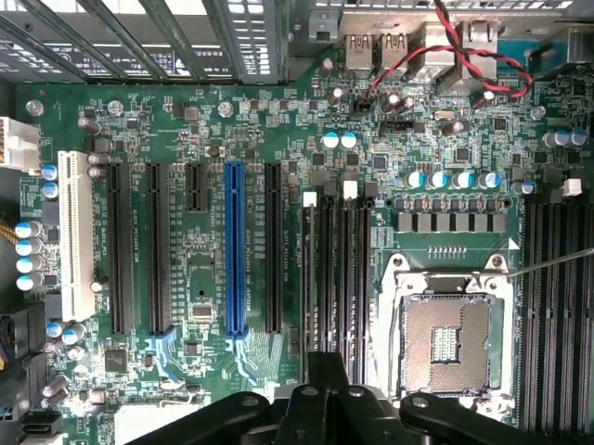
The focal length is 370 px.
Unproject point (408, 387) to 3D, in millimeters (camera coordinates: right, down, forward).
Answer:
(63, 91, 204)

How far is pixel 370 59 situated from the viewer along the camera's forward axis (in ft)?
0.594

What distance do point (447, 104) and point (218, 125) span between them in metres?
0.126

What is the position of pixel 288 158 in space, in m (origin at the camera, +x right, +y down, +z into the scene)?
(-0.004, -0.037, 0.199)

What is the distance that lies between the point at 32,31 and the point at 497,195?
0.759 feet

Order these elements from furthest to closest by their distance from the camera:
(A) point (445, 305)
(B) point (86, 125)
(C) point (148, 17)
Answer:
1. (A) point (445, 305)
2. (B) point (86, 125)
3. (C) point (148, 17)

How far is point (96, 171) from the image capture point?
18.4 centimetres

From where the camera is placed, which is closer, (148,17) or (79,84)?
(148,17)

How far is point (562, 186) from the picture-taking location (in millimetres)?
188

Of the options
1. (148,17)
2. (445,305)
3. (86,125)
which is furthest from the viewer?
(445,305)

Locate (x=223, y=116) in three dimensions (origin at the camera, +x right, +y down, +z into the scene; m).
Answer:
(-0.039, -0.059, 0.195)

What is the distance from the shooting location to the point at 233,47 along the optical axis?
153 millimetres

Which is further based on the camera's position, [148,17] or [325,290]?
[325,290]

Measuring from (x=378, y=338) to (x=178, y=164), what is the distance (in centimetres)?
14.5

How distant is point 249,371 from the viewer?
0.662 feet

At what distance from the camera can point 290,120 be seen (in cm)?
19.8

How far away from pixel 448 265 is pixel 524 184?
5.9 centimetres

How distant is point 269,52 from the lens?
157 millimetres

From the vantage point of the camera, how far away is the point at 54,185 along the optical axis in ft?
0.613

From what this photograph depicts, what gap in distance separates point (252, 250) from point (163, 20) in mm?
114

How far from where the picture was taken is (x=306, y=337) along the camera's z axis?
0.201m

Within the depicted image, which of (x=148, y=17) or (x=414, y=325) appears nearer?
(x=148, y=17)

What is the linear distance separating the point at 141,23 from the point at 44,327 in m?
0.163
